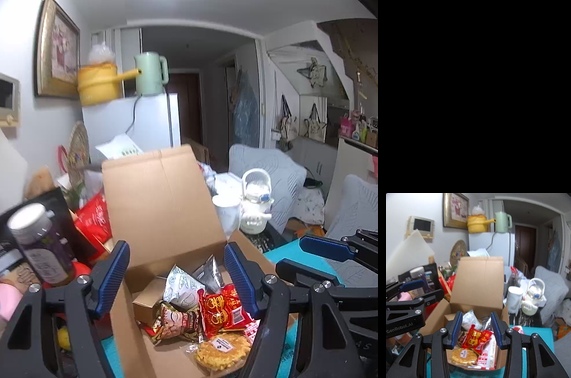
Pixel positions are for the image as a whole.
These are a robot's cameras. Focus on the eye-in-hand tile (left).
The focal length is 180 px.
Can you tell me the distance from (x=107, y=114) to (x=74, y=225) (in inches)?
27.88

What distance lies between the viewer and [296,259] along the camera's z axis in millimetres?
389

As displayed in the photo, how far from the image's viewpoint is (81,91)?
2.229 ft

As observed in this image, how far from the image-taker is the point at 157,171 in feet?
1.326

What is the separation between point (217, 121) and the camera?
3180 millimetres

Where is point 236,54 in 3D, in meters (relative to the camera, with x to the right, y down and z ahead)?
(0.682, -1.838, 1.873)

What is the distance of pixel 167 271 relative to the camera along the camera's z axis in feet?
1.107

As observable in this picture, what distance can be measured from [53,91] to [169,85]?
330.7 centimetres

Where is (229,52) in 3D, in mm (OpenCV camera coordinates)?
(629, -1997, 1999)

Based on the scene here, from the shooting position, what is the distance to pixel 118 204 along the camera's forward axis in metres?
0.348

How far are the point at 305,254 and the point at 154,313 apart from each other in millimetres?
415

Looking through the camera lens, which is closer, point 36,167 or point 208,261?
point 208,261

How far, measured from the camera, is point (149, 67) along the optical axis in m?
0.743

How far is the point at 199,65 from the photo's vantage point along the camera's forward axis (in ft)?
9.464

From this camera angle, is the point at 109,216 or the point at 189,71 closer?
the point at 109,216

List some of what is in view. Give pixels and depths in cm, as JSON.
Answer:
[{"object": "purple jar", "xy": [39, 241], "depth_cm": 14.8}, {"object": "white patterned packet", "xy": [182, 286], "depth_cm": 28.9}, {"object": "brown nut packet", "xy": [176, 321], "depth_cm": 22.5}, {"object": "silver packet", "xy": [209, 271], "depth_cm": 34.3}, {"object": "red packet", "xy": [220, 308], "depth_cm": 25.4}, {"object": "cardboard box", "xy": [163, 215], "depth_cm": 36.0}]

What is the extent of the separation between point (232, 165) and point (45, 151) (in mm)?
839

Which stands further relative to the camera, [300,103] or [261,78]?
[300,103]
